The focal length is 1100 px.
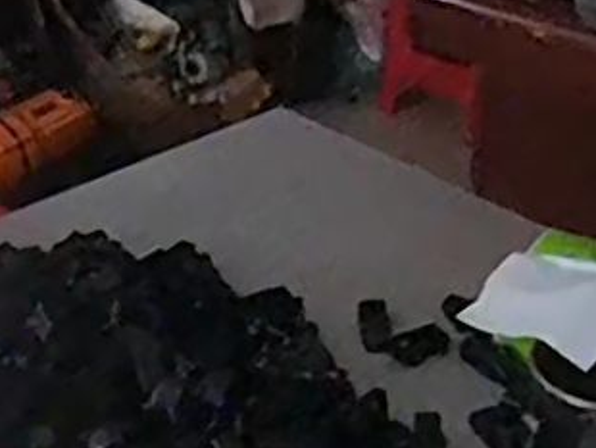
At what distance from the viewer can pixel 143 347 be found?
712mm

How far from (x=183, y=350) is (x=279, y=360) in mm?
66

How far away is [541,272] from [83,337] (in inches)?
13.14

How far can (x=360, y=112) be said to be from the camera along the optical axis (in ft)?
8.032

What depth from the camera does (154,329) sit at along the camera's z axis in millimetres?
721

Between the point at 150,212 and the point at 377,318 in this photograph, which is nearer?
the point at 377,318

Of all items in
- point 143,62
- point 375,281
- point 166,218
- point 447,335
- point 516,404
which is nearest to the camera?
point 516,404

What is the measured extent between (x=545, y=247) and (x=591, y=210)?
0.111 m

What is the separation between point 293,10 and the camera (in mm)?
2323

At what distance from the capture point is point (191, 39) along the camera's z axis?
222.7 cm

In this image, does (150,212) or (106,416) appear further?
(150,212)

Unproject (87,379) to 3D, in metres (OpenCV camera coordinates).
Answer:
(-0.137, 0.101, 0.699)

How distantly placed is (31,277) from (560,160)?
0.441 m

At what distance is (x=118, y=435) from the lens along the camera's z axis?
0.667 metres

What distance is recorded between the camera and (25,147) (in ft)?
6.329

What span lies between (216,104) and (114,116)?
0.671 feet

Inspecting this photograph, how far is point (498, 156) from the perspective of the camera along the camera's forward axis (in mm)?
988

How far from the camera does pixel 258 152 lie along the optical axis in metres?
1.148

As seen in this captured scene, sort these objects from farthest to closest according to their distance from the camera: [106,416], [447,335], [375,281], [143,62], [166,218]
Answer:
[143,62] > [166,218] > [375,281] > [447,335] > [106,416]

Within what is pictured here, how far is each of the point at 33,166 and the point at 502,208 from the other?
1132mm

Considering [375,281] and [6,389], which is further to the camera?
[375,281]

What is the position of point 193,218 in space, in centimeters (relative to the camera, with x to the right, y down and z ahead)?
(-10.7, -0.6, 112.0)

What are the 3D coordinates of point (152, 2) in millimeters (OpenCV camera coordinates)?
(-290, -440, 2199)
